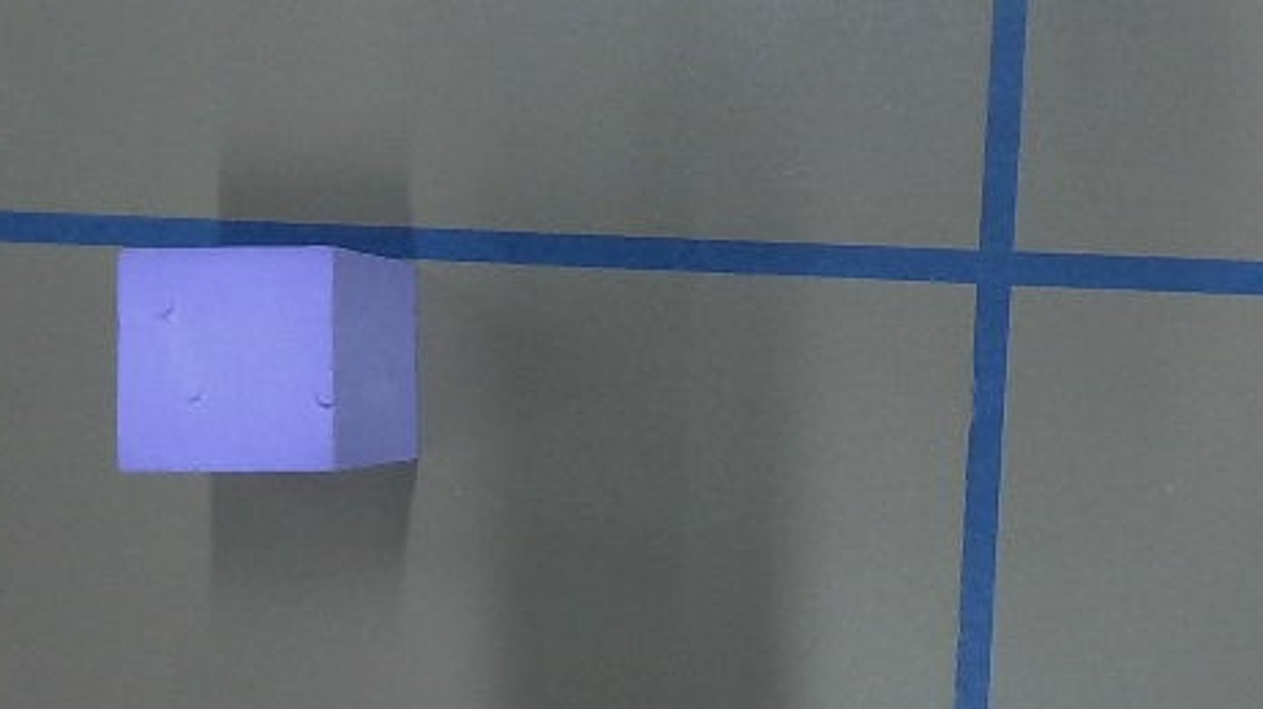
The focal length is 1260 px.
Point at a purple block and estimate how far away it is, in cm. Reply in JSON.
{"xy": [268, 358], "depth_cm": 33.6}
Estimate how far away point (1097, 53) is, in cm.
37.4
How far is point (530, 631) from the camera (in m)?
0.388
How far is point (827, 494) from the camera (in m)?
0.379
